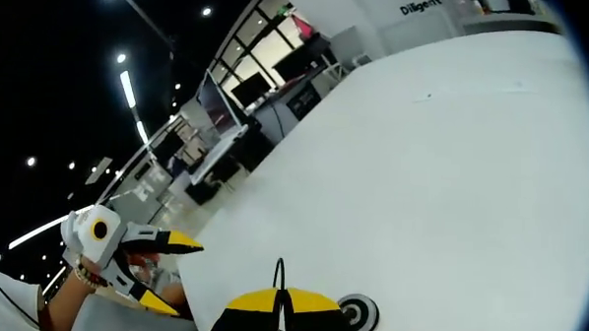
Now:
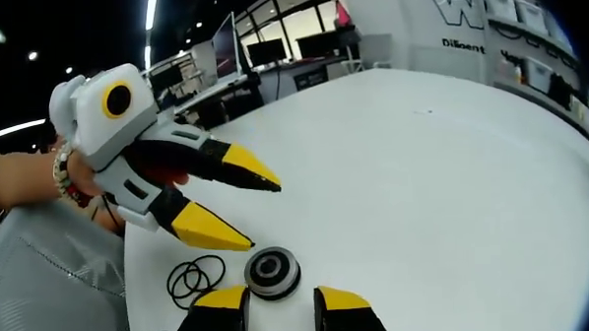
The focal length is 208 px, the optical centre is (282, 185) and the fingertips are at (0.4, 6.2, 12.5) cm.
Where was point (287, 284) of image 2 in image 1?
[369, 326]
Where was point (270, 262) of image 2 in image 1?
[351, 311]
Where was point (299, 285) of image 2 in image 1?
[378, 325]
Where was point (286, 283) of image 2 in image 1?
[368, 325]
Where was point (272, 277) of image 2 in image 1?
[356, 323]
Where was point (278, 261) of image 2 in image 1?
[357, 309]
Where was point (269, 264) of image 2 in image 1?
[350, 313]
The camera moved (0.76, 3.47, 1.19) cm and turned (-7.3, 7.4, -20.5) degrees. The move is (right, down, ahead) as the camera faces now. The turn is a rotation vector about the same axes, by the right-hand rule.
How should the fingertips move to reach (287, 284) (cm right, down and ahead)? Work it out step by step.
In image 1: (369, 326)
Lens distortion: too large to triangulate
Estimated depth: about 13.4 cm
Right of the camera: about 0.3 cm
Down from the camera: about 6.9 cm
From the fingertips = (right, down, depth) - fingertips = (0.3, 6.9, 13.4) - (0.4, 6.2, 12.5) = (-0.1, 0.7, 0.9) cm
Would the fingertips close on that exact spot? maybe
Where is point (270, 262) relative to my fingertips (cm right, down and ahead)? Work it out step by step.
In image 1: (351, 311)
Lens distortion: too large to triangulate
Estimated depth: about 15.0 cm
Right of the camera: about -0.9 cm
Down from the camera: about 5.8 cm
From the fingertips = (right, down, depth) - fingertips = (-0.9, 5.8, 15.0) - (0.4, 6.2, 12.5) = (-1.3, -0.4, 2.5) cm
Would the fingertips close on that exact spot? no
